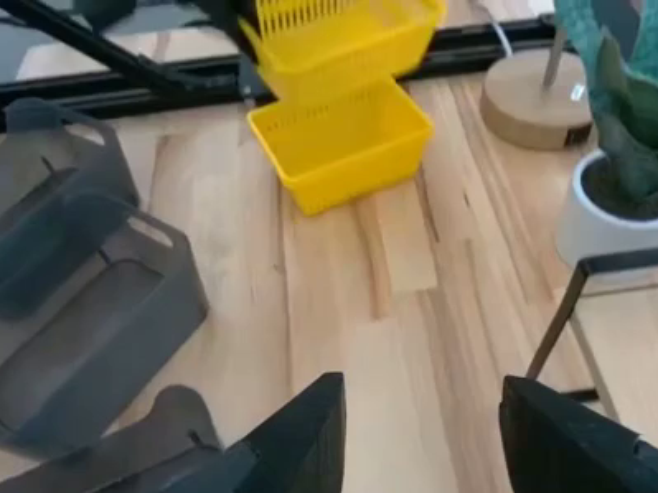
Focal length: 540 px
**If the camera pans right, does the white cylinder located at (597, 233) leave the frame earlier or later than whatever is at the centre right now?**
Later.

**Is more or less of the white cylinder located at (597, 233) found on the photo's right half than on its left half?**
More.

